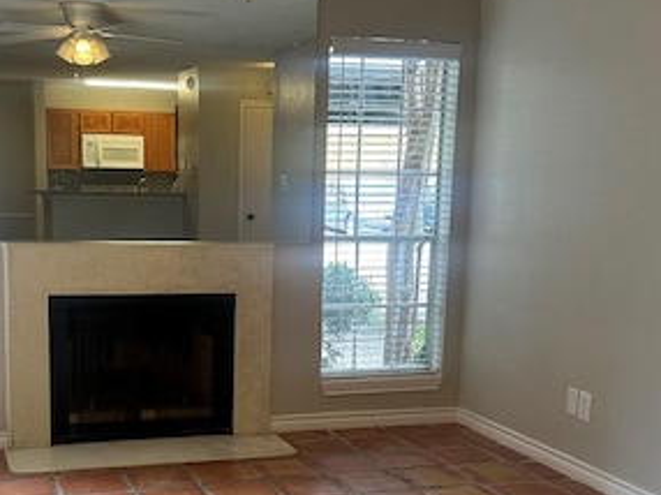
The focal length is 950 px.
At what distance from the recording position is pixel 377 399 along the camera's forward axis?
513 centimetres

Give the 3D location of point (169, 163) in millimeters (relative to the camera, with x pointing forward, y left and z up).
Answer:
(4613, 777, 400)

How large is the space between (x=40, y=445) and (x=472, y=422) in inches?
89.6

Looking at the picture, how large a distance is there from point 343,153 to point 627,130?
1424 millimetres

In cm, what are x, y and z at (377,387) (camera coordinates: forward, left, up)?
(512, -25, -76)

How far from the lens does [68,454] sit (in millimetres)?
4384

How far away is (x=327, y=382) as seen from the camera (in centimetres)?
502

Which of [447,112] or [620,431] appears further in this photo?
[447,112]

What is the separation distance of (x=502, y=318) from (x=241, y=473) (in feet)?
5.18

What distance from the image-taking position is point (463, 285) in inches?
205

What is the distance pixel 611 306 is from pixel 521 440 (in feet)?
3.13

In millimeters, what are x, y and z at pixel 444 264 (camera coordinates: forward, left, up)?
(5178, -605, -102)

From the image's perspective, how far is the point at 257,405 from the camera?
193 inches

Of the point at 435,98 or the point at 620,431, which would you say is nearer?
the point at 620,431

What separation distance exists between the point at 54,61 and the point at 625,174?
8.36ft

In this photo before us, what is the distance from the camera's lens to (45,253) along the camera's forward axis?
444 cm

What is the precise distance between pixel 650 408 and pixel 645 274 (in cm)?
54

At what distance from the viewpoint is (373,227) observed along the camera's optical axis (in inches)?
197

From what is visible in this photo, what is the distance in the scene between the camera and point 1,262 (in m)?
4.39

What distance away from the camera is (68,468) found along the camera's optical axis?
4182mm

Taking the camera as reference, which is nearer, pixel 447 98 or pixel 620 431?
pixel 620 431
